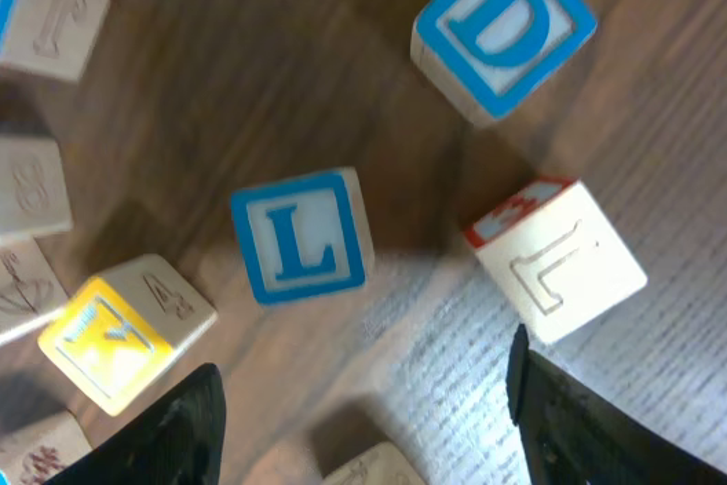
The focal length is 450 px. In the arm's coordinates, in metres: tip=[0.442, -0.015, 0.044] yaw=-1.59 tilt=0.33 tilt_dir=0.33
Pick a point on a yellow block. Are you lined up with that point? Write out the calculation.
Yellow block: at (102, 345)
Where the gripper would land: (378, 323)
Offset right in the image ~ -0.074 m
Offset up in the image ~ 0.001 m
Image right, in the arm's axes = (cos(yaw), sin(yaw)) = (cos(-1.59), sin(-1.59)) = (-0.019, -1.000)
Image up, in the arm's axes = (-sin(yaw), cos(yaw)) = (1.000, -0.019)
Move = offset right * image right + offset up * image up = -0.074 * (-0.019, -1.000) + 0.001 * (1.000, -0.019) = (0.002, 0.074) m
Goal = tip + move = (0.442, -0.015) + (0.002, 0.074) = (0.444, 0.059) m
Length of the move = sqrt(0.002**2 + 0.074**2) = 0.074 m
Lined up (within 0.02 m)? 0.074 >= 0.02, so no
